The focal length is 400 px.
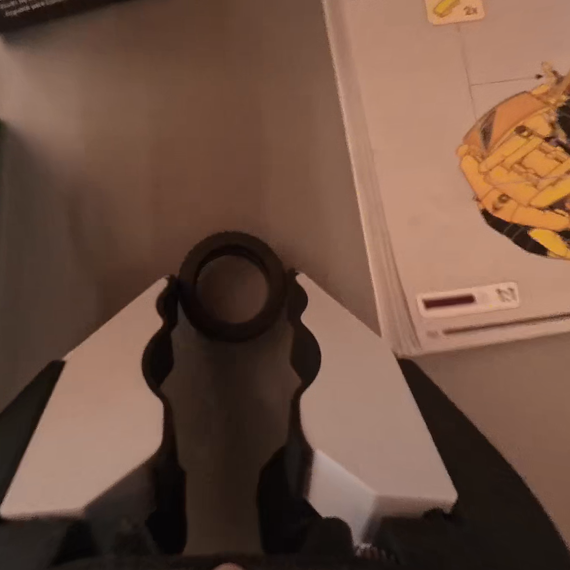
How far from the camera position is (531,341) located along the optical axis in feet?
0.601

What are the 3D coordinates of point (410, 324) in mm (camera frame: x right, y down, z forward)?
(49, 18, 168)

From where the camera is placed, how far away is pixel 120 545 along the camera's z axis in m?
0.052

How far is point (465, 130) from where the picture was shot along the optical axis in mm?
191

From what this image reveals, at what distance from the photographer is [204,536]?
150mm

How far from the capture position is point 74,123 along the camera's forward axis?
17.3cm

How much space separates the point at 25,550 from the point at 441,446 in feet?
0.232

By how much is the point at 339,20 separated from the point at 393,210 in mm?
91

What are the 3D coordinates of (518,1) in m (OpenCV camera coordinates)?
(0.103, -0.127, 0.206)

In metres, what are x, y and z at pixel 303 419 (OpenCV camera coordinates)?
(0.003, 0.027, 0.077)

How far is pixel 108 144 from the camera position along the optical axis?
173 mm

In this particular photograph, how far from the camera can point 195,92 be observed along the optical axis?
18.3 cm

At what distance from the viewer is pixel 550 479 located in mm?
173

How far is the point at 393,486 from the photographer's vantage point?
6.6 centimetres
